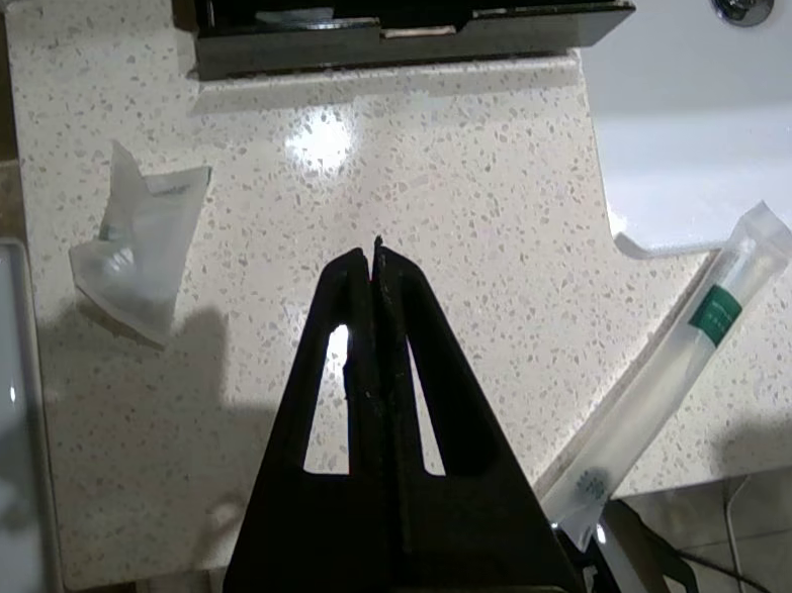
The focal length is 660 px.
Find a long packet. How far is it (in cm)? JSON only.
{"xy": [664, 368], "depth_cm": 34.8}
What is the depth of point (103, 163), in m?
0.343
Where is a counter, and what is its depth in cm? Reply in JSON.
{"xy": [456, 196], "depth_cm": 36.0}
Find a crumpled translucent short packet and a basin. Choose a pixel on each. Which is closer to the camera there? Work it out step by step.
Crumpled translucent short packet: pixel (142, 239), depth ≈ 31.3 cm
Basin: pixel (780, 124), depth ≈ 53.6 cm
Depths: 31.3 < 53.6
Closer: crumpled translucent short packet
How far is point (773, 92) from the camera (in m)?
0.540
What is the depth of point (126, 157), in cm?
31.3
